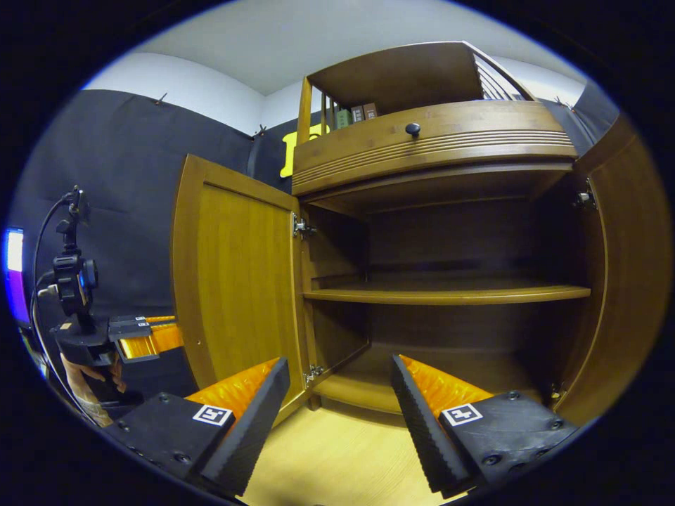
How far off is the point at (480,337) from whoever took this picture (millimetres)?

Close to 570 millimetres.

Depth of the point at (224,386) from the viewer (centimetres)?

It's roughly 9 centimetres from the lens.

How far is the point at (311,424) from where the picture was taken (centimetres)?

Roughly 41 centimetres from the viewpoint.

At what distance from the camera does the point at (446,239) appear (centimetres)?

Looks like 64 centimetres.

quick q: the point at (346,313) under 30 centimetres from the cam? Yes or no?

no

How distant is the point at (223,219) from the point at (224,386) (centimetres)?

That's roughly 30 centimetres.

